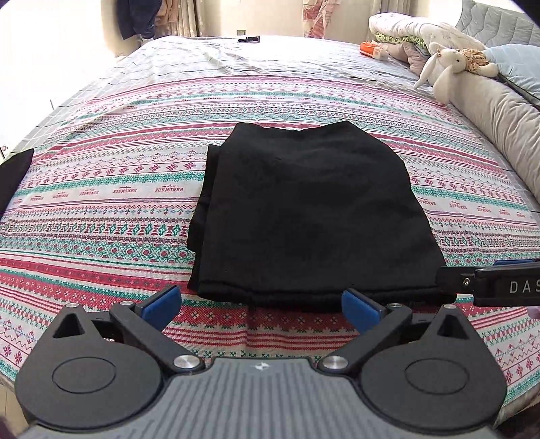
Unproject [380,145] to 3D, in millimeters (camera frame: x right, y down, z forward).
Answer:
(173, -127, 326)

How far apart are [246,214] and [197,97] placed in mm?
427

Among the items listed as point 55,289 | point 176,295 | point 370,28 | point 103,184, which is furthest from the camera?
point 370,28

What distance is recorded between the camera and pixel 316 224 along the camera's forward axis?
0.232 m

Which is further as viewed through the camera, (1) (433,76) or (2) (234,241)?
(1) (433,76)

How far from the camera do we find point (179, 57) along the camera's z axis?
84.4 centimetres

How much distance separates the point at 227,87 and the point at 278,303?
55.1 cm

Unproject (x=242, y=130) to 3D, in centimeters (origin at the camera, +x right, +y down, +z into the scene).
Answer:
(-2.8, -14.1, 33.2)

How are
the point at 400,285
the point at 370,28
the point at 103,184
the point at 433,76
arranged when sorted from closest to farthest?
the point at 400,285, the point at 103,184, the point at 433,76, the point at 370,28

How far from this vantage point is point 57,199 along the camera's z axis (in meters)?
0.309

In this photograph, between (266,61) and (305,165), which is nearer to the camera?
(305,165)

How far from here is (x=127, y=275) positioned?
0.758 feet

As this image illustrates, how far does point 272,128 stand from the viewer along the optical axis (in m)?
0.365

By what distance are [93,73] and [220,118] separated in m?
1.889

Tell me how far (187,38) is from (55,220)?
1.486 metres

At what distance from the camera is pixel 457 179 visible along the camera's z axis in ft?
1.114

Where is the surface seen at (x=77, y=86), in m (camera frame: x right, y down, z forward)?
(-1.345, -1.050, 1.224)

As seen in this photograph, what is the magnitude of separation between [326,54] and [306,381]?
1.146 metres

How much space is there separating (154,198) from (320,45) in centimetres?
126.6

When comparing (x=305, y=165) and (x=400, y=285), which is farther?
(x=305, y=165)

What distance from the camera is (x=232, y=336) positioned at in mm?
196

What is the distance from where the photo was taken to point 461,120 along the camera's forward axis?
524 mm

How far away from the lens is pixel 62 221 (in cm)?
27.9
